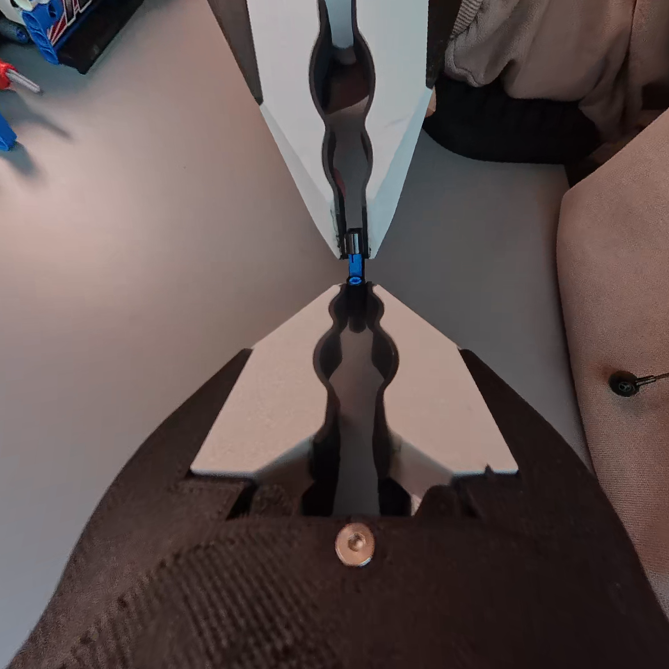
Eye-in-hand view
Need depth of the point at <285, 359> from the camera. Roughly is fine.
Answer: Approx. 4 inches
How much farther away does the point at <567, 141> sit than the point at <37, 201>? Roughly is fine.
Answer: Approx. 4 inches
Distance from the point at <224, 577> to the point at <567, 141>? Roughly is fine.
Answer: Approx. 14 inches
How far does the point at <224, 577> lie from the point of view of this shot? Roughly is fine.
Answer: Approx. 2 inches
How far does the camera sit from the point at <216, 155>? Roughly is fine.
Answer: Approx. 7 inches
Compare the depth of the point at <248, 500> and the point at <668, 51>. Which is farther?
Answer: The point at <668, 51>
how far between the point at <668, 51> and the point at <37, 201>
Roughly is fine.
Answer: Approx. 15 inches
